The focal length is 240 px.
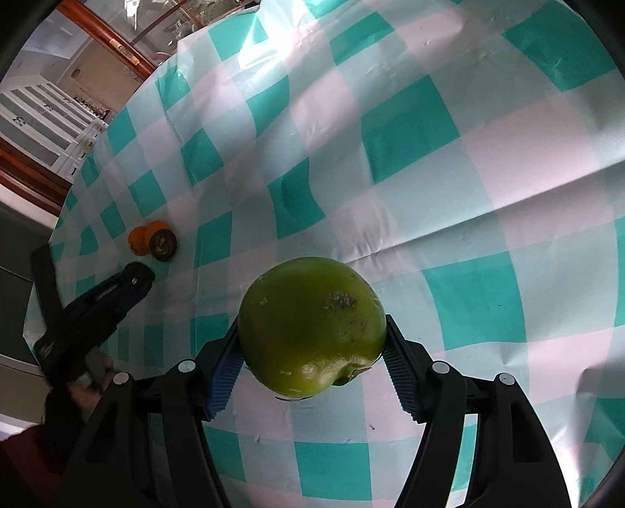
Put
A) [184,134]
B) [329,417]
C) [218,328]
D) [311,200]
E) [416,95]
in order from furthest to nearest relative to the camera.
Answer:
[184,134]
[218,328]
[311,200]
[329,417]
[416,95]

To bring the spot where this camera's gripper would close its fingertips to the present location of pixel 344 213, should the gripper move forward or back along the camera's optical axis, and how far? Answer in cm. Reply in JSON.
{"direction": "forward", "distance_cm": 2.9}

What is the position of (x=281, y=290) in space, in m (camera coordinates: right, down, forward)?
(-0.011, 0.011, 0.083)

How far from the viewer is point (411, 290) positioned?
14.0cm

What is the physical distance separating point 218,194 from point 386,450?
0.956 feet

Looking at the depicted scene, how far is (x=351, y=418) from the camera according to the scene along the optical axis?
0.134 m

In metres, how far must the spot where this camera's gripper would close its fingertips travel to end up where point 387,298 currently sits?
0.051

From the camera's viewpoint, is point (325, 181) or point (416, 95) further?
point (325, 181)

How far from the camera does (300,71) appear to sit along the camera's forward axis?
0.171m

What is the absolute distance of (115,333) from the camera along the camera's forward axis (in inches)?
11.73

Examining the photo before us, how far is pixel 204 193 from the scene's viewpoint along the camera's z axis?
0.266 metres

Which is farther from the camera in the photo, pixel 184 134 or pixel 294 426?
pixel 184 134

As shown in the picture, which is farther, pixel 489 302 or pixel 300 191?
pixel 300 191

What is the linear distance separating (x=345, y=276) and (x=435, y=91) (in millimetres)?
105

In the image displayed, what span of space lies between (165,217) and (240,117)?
176 millimetres

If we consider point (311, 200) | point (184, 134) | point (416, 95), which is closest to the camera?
point (416, 95)

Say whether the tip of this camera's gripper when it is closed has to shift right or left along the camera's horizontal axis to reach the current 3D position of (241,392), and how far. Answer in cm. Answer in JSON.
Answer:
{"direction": "left", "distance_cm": 6.1}

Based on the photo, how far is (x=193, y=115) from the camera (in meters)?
0.219

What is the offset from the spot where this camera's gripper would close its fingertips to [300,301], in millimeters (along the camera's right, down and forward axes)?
(-6, -22, -49)

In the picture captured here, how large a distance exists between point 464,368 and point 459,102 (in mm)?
145

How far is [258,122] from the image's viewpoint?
0.693 ft

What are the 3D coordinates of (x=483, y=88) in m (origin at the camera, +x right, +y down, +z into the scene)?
(0.077, -0.078, 0.068)

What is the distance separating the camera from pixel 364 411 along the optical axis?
132 mm

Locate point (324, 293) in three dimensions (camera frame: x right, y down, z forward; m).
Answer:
(0.003, 0.012, 0.082)

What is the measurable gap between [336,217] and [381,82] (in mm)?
98

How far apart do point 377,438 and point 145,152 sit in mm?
398

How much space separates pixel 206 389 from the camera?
6.2 cm
